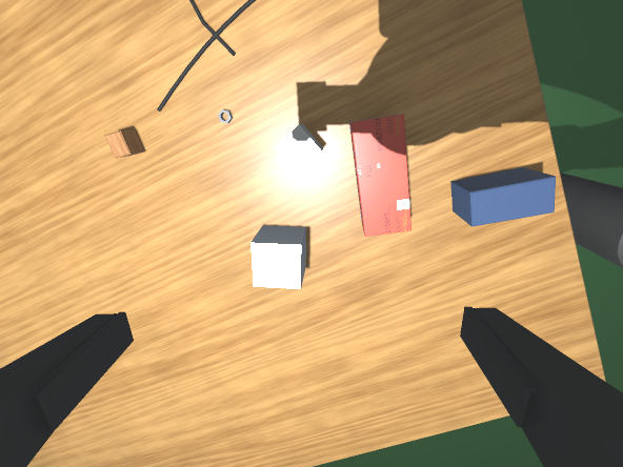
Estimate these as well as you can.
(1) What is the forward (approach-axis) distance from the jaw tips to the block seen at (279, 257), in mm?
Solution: The forward distance from the fingertips along the gripper's pointing direction to the block seen at (279, 257) is 231 mm.
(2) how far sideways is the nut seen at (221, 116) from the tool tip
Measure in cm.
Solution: The side offset from the fingertips to the nut seen at (221, 116) works out to 10.6 cm left.
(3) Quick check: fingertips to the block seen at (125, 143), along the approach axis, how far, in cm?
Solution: Moving straight along its axis, the tool tip reaches the level of the block seen at (125, 143) after 26.3 cm.
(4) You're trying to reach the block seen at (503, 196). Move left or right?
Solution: In the photo, the block seen at (503, 196) is found to the right of the gripper.
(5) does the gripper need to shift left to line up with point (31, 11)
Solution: Yes.
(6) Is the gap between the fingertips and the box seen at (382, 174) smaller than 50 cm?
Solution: Yes.
